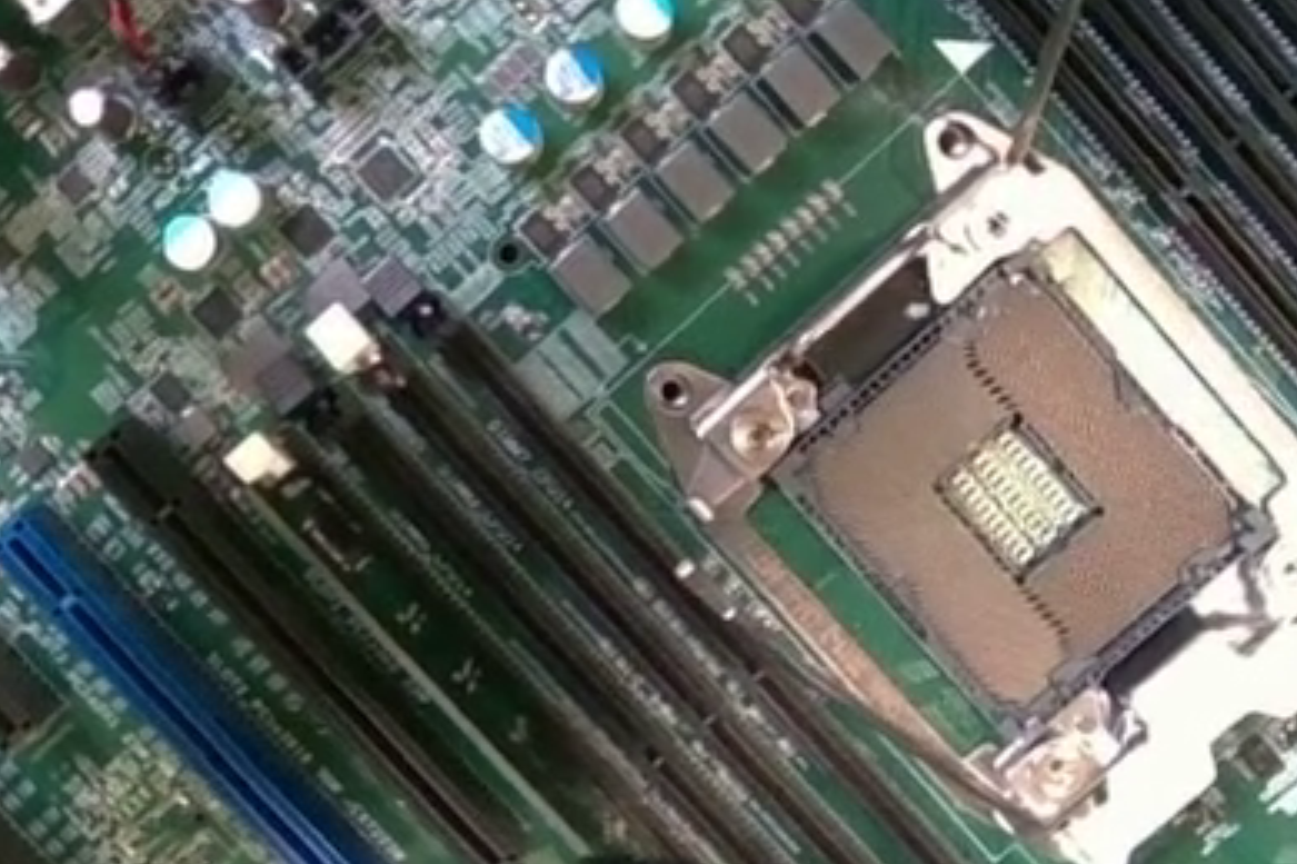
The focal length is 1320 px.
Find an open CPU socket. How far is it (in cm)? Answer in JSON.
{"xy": [1021, 482], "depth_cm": 20.2}
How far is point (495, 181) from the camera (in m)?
0.20
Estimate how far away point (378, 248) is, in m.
0.20
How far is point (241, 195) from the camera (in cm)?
19.2
